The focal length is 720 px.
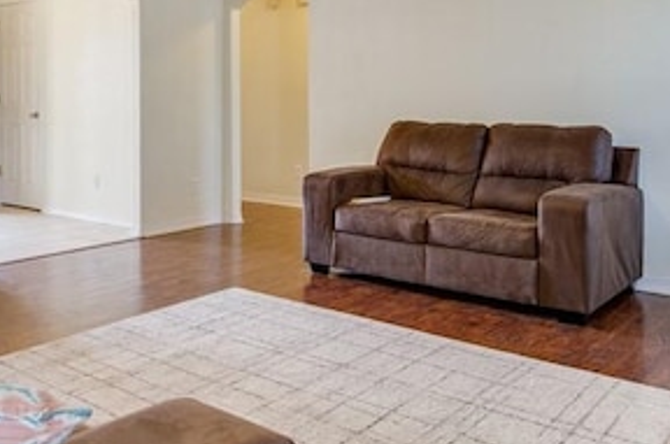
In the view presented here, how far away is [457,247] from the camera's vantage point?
4.17 meters

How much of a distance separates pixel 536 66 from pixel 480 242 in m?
1.44

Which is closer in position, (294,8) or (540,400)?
(540,400)

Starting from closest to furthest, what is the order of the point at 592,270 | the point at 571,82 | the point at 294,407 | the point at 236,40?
1. the point at 294,407
2. the point at 592,270
3. the point at 571,82
4. the point at 236,40

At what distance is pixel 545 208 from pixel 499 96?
138 centimetres

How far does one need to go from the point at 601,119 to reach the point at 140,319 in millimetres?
3024

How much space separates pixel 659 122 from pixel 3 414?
13.8 feet

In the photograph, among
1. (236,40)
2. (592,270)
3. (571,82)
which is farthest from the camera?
(236,40)

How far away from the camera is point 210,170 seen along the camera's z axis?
6471 millimetres

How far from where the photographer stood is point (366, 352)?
340 cm

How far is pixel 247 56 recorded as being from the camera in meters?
7.85

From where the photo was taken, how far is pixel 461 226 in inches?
163

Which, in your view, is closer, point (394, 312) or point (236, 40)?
point (394, 312)

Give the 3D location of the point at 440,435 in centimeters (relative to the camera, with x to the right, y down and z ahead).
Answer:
(35, 72, 263)

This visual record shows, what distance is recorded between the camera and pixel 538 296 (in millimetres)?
3923

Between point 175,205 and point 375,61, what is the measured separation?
214cm

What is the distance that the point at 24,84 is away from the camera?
23.3ft

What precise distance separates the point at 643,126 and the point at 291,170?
13.0 feet

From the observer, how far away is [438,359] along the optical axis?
3.34m

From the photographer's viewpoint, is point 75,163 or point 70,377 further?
point 75,163

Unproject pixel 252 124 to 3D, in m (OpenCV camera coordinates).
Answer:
(-0.93, -1.11, 7.91)

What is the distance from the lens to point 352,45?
18.4ft

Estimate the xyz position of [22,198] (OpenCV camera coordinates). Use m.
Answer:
(-3.28, -0.25, 7.31)
